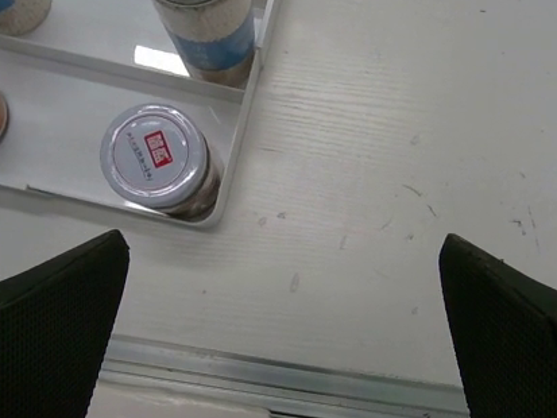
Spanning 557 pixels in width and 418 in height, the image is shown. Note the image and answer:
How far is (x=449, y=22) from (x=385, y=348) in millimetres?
265

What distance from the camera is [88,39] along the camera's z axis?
0.422 meters

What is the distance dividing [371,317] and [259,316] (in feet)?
0.274

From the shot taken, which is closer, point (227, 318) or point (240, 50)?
point (240, 50)

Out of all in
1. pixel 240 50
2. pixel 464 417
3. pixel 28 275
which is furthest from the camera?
pixel 464 417

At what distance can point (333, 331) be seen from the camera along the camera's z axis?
1.298 ft

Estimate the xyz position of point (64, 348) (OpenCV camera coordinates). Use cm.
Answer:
(-4.6, 3.0, 11.6)

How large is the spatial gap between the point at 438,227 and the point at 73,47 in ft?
1.052

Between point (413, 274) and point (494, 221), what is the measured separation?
76 millimetres

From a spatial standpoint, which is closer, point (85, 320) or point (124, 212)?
point (85, 320)

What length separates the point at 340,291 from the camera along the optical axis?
0.399 m

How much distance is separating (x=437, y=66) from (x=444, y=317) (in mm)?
197

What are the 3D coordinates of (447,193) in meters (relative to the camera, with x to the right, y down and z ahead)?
(0.131, -0.012, 0.404)

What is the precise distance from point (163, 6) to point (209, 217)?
0.147 m

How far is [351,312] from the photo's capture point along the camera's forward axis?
0.397m

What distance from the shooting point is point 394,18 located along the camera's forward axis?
0.421 m

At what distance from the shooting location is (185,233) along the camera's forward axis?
405 millimetres

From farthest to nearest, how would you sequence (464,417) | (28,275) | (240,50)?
(464,417) > (240,50) > (28,275)

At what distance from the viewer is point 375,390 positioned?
391 millimetres

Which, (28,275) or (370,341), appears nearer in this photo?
(28,275)

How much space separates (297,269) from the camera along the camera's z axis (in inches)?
15.79

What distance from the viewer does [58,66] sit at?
0.419 m

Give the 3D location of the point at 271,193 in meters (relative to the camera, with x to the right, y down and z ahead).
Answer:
(-0.005, -0.012, 0.408)
